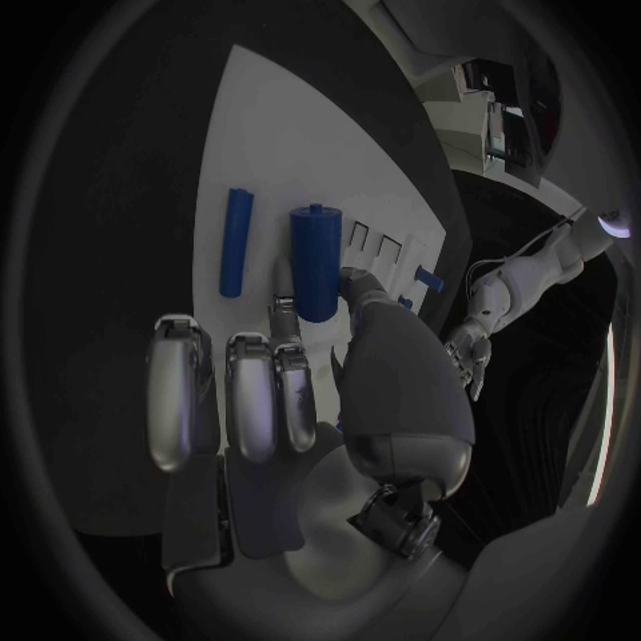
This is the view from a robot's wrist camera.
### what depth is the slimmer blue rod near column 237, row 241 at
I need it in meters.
~0.092 m

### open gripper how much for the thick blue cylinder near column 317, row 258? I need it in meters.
~0.033 m

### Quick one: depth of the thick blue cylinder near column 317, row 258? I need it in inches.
~4.3 in

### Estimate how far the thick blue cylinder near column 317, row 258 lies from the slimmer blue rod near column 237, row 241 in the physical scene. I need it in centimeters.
~4.9 cm

